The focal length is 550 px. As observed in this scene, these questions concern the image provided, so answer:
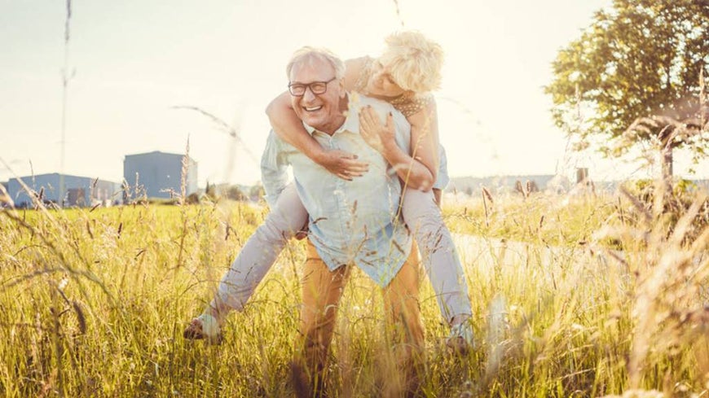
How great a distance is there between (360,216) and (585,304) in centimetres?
110

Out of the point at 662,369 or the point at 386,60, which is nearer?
the point at 662,369

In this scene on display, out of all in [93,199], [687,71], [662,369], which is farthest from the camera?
[687,71]

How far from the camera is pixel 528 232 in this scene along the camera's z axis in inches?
116

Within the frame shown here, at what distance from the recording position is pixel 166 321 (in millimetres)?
2490

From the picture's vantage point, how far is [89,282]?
2967mm

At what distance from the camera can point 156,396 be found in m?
1.83

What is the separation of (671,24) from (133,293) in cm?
1882

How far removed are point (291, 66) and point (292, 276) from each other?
126 centimetres

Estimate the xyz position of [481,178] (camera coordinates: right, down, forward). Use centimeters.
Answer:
(120, -19, 520)

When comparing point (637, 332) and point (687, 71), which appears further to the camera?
point (687, 71)

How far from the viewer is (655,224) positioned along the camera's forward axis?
2234 mm

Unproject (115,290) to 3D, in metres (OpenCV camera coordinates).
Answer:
(-1.13, 0.43, 2.59)

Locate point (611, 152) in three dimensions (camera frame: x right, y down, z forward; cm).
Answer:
(104, -19, 222)

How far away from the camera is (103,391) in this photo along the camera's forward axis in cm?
183

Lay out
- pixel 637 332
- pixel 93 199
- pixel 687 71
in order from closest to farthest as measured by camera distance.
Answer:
pixel 637 332 → pixel 93 199 → pixel 687 71

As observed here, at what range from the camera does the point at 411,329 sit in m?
2.15

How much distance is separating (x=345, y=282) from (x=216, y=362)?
1.95 ft

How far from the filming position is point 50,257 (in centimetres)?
270

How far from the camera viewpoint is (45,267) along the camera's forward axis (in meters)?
2.14

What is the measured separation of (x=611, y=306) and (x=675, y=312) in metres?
1.08

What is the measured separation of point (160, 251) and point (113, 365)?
171cm

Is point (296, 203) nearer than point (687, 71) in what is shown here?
Yes
